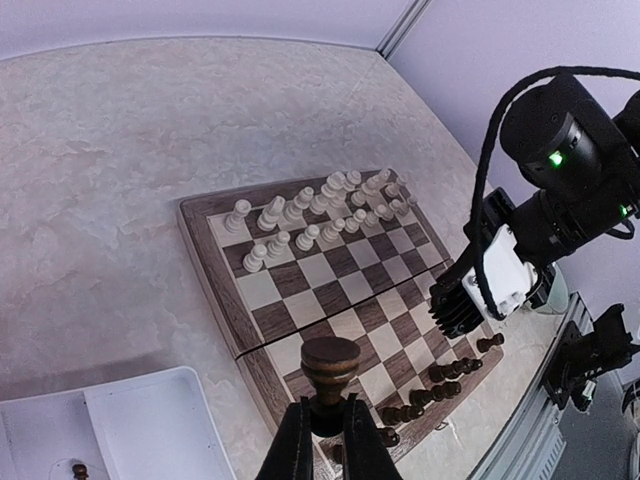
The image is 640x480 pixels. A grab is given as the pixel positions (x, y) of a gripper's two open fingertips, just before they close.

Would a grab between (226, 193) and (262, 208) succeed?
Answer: No

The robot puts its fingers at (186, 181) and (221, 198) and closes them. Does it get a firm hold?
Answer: No

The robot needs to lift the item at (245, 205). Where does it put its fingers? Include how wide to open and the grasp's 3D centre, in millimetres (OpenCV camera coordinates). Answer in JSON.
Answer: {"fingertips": [[216, 213], [253, 230]], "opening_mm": 36, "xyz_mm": [-75, -16, 302]}

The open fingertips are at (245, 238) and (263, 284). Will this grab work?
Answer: Yes

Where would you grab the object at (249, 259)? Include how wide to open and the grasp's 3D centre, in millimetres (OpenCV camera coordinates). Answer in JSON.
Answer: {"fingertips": [[248, 244], [257, 278]], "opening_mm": 32, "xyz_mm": [-57, 17, 291]}

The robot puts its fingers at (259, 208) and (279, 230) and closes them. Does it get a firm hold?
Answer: Yes

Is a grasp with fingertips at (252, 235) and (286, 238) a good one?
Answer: No

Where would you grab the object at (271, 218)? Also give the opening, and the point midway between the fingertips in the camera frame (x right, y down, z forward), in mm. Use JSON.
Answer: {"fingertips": [[256, 204], [280, 235]], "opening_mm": 37, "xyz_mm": [-48, -19, 317]}

